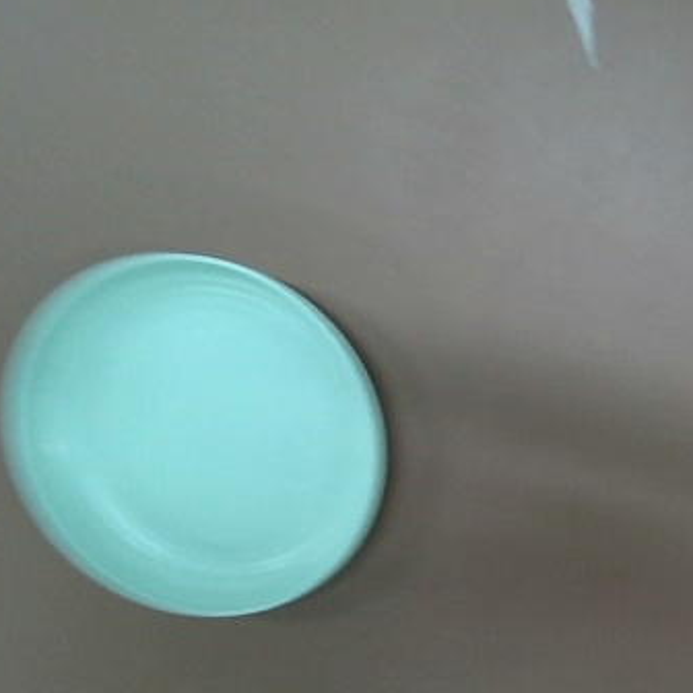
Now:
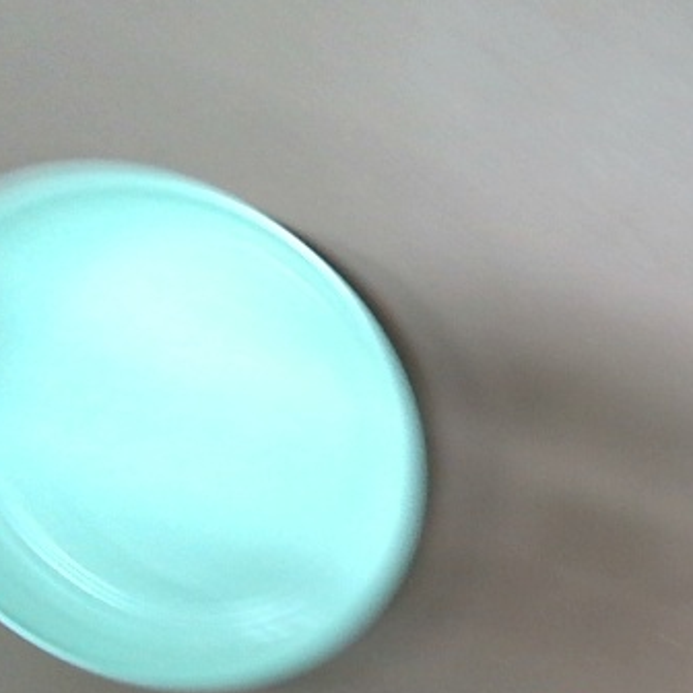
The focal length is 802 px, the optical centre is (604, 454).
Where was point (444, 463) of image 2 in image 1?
[403, 443]
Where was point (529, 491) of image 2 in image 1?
[465, 460]
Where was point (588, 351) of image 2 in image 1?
[498, 356]
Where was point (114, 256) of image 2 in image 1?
[164, 312]
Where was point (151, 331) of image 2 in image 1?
[192, 362]
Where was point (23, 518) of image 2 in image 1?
[107, 502]
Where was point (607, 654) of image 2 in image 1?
[533, 579]
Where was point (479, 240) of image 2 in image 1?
[415, 283]
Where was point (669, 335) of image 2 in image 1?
[554, 340]
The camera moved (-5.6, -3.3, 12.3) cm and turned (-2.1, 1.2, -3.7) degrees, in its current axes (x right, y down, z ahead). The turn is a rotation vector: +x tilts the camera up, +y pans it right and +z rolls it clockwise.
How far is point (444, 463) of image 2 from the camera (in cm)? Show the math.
In image 1: (403, 443)
Lens distortion: small
With the camera's turn undone = (403, 443) rotated by (2.1, -1.2, 3.7) degrees = (387, 400)
Disparity in y = 400 − 463 = -63 px
Pixels from centre = 400 − 454 = -54 px
Depth = (focal length × move down − pixels from centre × move ahead) ÷ disparity = (802 × (-3.3) − (-54) × 12.3) ÷ (-63) = (-2646.6 − (-664.2)) ÷ (-63) = -1982.4 ÷ (-63) = 31.5 cm
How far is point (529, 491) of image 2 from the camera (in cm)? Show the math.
In image 1: (465, 460)
Lens distortion: small
With the camera's turn undone = (465, 460) rotated by (2.1, -1.2, 3.7) degrees = (448, 421)
Disparity in x = 448 − 529 = -81 px
Pixels from centre = 448 − 604 = -156 px
Depth = (focal length × move right − pixels from centre × move ahead) ÷ disparity = (802 × (-5.6) − (-156) × 12.3) ÷ (-81) = (-4491.2 − (-1918.8)) ÷ (-81) = -2572.4 ÷ (-81) = 31.8 cm
